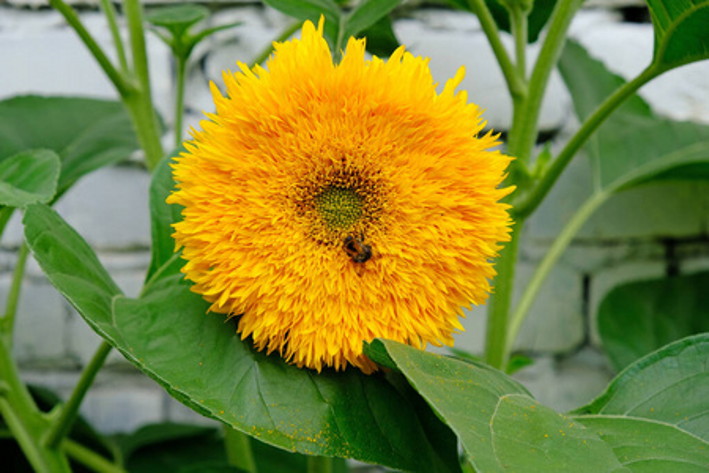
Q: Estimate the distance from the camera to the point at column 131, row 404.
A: 76.1 cm
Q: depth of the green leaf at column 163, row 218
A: 51.4 cm
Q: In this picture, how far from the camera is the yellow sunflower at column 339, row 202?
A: 43.9 cm
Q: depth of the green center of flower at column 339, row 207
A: 43.9 cm
